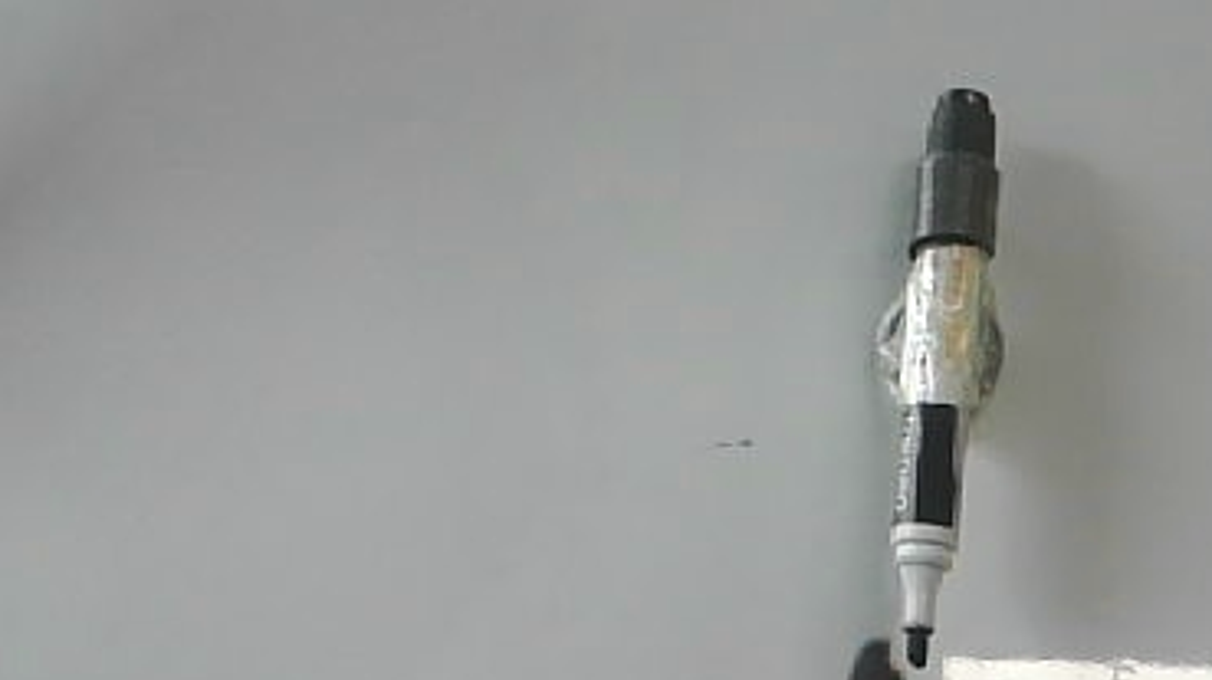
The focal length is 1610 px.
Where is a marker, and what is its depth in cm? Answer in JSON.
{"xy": [937, 359], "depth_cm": 36.4}
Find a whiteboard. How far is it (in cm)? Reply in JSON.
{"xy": [284, 412], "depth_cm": 38.8}
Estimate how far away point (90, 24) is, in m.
0.41
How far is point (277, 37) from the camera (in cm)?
41.0
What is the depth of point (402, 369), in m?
0.39
